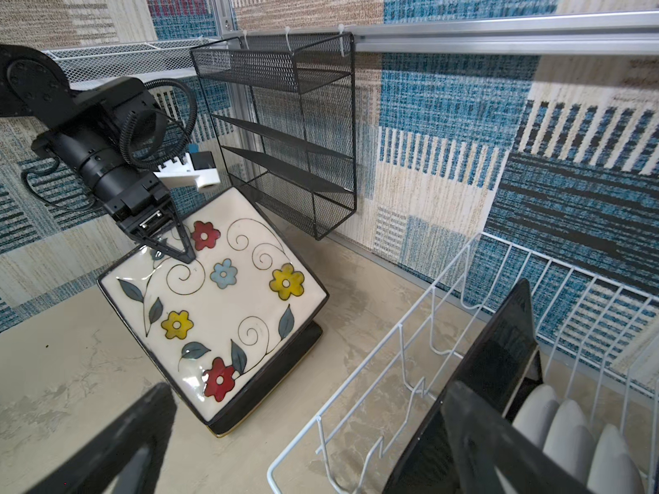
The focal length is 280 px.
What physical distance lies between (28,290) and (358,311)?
2.322 ft

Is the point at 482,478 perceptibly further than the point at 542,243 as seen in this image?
No

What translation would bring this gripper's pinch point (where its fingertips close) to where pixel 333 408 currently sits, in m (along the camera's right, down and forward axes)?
(0.010, 0.160, 0.295)

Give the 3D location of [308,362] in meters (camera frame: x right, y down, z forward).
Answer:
(-0.035, 0.171, 0.441)

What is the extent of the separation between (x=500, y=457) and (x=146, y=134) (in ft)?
1.40

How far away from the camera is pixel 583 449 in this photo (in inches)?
7.66

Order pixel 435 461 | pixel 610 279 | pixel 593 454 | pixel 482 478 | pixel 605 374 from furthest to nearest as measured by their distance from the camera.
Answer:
pixel 605 374, pixel 610 279, pixel 593 454, pixel 435 461, pixel 482 478

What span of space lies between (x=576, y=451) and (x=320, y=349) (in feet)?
1.05

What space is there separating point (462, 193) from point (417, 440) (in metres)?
0.40

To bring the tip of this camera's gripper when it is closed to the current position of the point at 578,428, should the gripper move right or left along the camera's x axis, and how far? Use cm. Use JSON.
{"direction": "right", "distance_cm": 17.7}

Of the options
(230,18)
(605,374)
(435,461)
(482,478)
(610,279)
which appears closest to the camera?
(482,478)

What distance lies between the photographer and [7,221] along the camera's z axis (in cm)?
49.8

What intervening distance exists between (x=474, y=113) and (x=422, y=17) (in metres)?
0.14

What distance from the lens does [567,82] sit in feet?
1.11

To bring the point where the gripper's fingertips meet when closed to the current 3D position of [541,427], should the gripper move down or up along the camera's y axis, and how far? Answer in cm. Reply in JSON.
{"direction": "down", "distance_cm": 6.4}

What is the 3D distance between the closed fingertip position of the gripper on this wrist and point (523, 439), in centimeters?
5.9

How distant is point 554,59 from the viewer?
336 millimetres

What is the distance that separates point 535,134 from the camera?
381 mm

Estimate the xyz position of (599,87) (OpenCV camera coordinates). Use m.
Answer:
(0.295, -0.162, 0.325)

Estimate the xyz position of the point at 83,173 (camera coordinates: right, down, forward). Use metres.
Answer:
(-0.287, -0.079, 0.303)

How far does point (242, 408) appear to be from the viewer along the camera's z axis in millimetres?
375

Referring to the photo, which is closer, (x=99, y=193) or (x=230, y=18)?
(x=99, y=193)

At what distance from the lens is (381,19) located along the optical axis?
431mm

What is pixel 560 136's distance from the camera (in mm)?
365

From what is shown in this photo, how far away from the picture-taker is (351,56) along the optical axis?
0.44m

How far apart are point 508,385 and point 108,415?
19.56 inches

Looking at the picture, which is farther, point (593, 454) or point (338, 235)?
point (338, 235)
